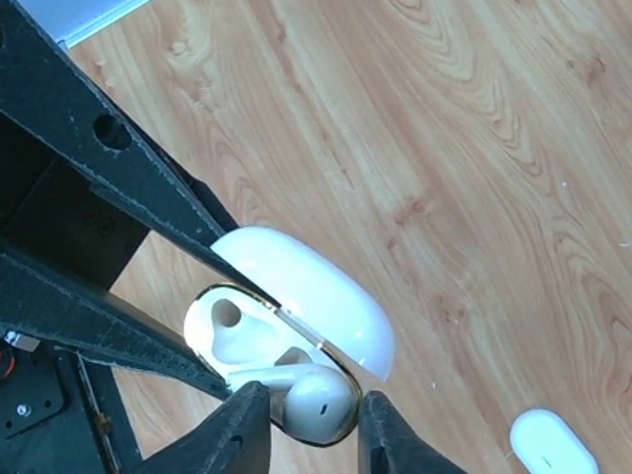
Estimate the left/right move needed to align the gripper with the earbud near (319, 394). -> right 0.2 centimeters
